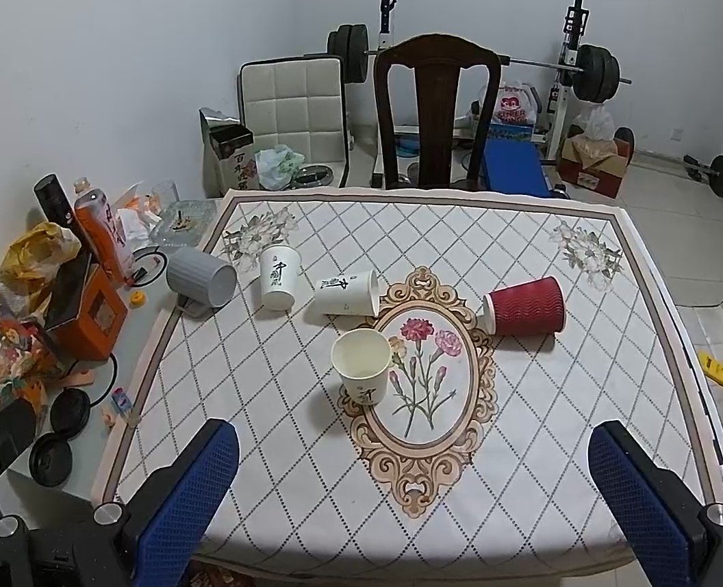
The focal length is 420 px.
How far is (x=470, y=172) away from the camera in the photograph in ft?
4.927

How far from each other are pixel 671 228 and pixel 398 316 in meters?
2.140

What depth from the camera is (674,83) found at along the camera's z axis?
6.282 ft

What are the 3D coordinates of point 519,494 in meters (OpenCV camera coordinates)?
(0.188, 0.247, 0.447)

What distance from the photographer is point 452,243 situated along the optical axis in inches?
30.14

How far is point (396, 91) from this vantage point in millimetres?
2295

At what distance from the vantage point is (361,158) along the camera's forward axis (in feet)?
8.054

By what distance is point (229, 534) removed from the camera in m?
0.439

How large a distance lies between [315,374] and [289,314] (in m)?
0.125

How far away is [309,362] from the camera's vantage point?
24.02 inches

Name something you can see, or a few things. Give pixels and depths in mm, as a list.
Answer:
- red ribbed paper cup (524, 305): 568 mm
- patterned tablecloth (293, 440): 526 mm
- dark wooden chair (437, 112): 1322 mm
- white paper cup (348, 293): 619 mm
- grey mug (202, 278): 646 mm
- cream paper cup (363, 363): 529 mm

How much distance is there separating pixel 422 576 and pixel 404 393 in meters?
0.248

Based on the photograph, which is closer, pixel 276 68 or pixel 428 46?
pixel 428 46

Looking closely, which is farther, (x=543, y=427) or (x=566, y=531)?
(x=543, y=427)

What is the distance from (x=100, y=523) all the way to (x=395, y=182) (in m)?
1.525

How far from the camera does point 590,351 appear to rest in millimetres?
580

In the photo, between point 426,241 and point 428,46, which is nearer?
point 426,241

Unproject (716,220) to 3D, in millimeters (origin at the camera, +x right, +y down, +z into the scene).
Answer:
(2239, -493, 1964)
